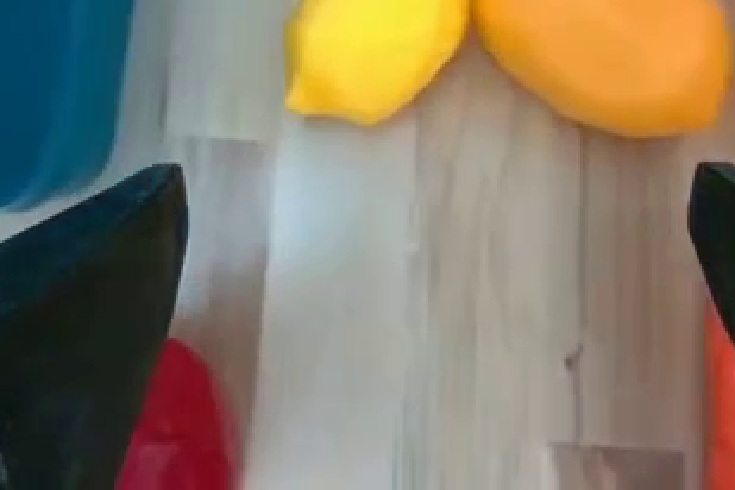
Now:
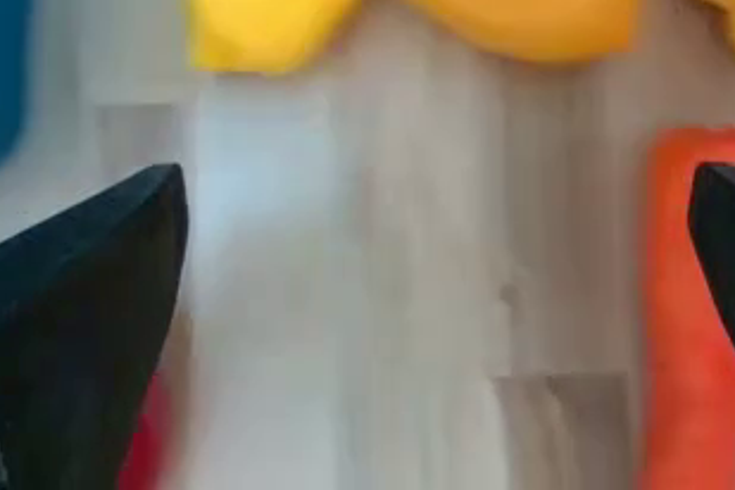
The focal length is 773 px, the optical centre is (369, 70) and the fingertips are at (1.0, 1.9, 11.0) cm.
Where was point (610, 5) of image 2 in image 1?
[697, 86]
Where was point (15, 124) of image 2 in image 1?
[107, 149]
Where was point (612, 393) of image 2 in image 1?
[668, 471]
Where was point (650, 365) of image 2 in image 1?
[711, 445]
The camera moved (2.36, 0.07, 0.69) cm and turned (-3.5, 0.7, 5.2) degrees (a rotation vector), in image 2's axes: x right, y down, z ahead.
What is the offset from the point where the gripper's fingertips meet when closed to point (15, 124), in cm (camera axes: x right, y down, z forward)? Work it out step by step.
Same point in image 1: (107, 149)
Lens distortion: small
With the camera's turn undone = (107, 149) rotated by (3.5, -0.7, -5.2) degrees = (104, 126)
Shift in x = 104 − 15 = 89 px
Pixels from centre = 104 − 369 = -265 px
Depth = (focal length × move right − pixels from centre × move ahead) ÷ shift = (773 × 2.36 − (-265) × 0.69) ÷ 89 = (1824.28 − (-182.85)) ÷ 89 = 2007.13 ÷ 89 = 22.6 cm
Right of the camera = (x − centre x) × depth ÷ focal length = (15 − 369) × 22.6 ÷ 773 = -10.3 cm
Down from the camera = (y − centre y) × depth ÷ focal length = (124 − 70) × 22.6 ÷ 773 = 1.6 cm
Offset = (right, down, depth) − fingertips = (-10.3, 1.6, 22.6) − (1.0, 1.9, 11.0) = (-11.3, -0.3, 11.6) cm
If I closed now, would that point be between the fingertips? no
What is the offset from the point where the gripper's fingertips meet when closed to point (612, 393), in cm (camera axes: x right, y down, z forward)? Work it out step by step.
Same point in image 1: (668, 471)
Lens distortion: small
With the camera's turn undone = (668, 471) rotated by (3.5, -0.7, -5.2) degrees = (681, 384)
Shift in x = 681 − 612 = 69 px
Pixels from centre = 681 − 369 = 312 px
Depth = (focal length × move right − pixels from centre × move ahead) ÷ shift = (773 × 2.36 − 312 × 0.69) ÷ 69 = (1824.28 − 215.28) ÷ 69 = 1609 ÷ 69 = 23.3 cm
Right of the camera ≈ 7.4 cm
Down from the camera ≈ 9.8 cm
Offset = (right, down, depth) − fingertips = (7.4, 9.8, 23.3) − (1.0, 1.9, 11.0) = (6.4, 7.9, 12.3) cm
If I closed now, would that point be between the fingertips? no
